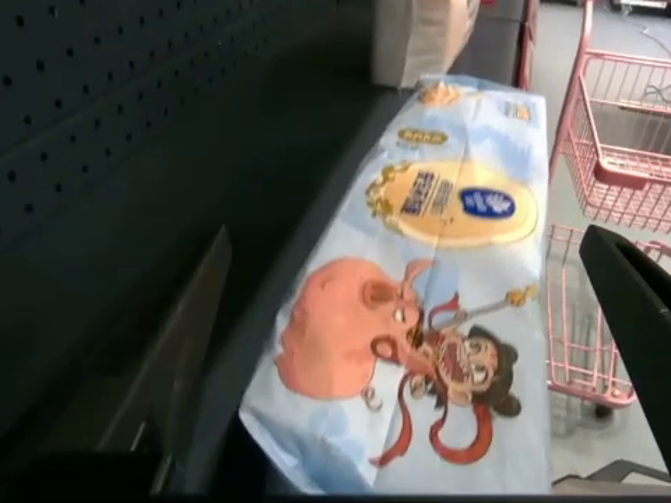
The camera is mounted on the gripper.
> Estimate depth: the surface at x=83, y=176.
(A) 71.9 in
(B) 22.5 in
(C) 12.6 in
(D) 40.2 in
C
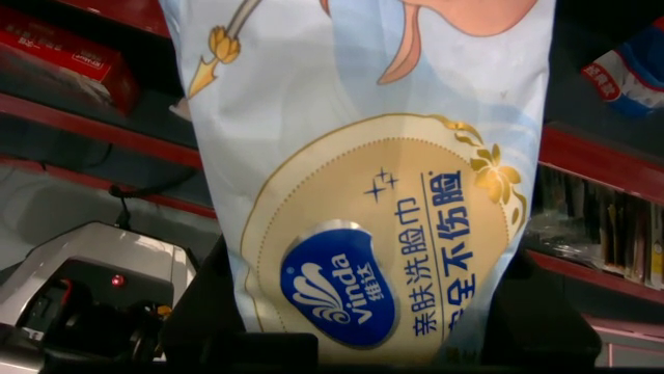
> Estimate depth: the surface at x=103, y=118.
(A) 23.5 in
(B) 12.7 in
A
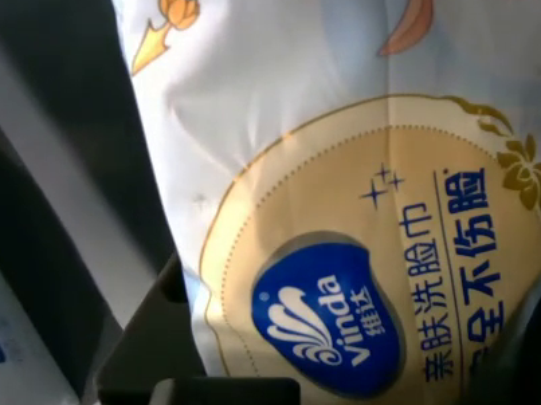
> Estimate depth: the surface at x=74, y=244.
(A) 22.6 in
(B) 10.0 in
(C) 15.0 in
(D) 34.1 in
B
